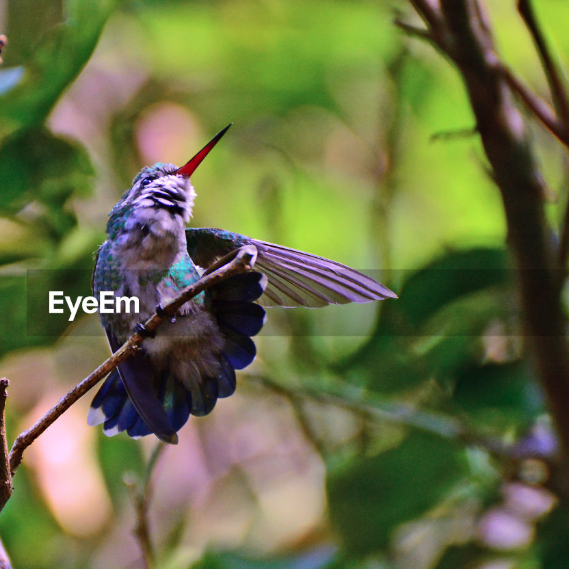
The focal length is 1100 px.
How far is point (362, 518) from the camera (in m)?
0.343
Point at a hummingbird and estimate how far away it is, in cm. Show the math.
Position in the image: (201, 321)
Edge pixels: (104, 431), (230, 124)
Size in the image = √((230 − 104)² + (431 − 124)²) = 332 px
Real size ≈ 7.4 cm
Distance from the camera = focal length × real size ÷ size in the image = 1100 × 7.4 ÷ 332 = 24.5 cm
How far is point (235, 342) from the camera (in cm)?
24.2
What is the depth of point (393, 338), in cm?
33.2
